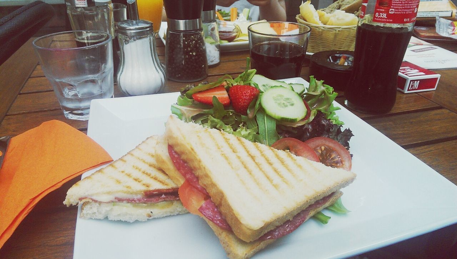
### Between the toasted sandwich half at (x=127, y=188) and the empty drinking glass, what's closest to the camera? Reply in plain English.
The toasted sandwich half is nearer.

### Which one is closer to the lens, point (x=101, y=22) or the salami slice at (x=294, y=221), in this image? Reply in plain English.
The salami slice at (x=294, y=221), it seems.

### the depth at point (x=319, y=189)? (Unit: mm) Roughly is fine. Reply in plain English.
About 299 mm from the camera.

### Give me the depth of point (x=283, y=42). (Unit: mm) Roughly is fine. Reply in plain English.
488 mm, roughly.

### dist the toasted sandwich half at (x=127, y=188) to the empty drinking glass at (x=78, y=68)? (Unit: mm) Roughly is fine. Reply in plain English.
They're about 194 mm apart.

### Depth of point (x=129, y=40) from the viewer? (Unit: mm) Roughly is fine. Reply in plain English.
About 453 mm from the camera.

